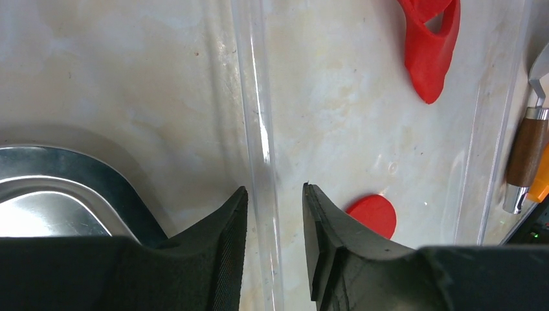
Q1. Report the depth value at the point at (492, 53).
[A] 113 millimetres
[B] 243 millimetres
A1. [B]

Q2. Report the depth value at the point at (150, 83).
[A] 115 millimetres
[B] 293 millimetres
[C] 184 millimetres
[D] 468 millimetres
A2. [A]

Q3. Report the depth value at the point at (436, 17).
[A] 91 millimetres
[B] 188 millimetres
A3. [B]

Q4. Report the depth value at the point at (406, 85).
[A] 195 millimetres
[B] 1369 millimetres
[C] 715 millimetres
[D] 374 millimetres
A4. [A]

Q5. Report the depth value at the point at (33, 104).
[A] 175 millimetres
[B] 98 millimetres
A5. [B]

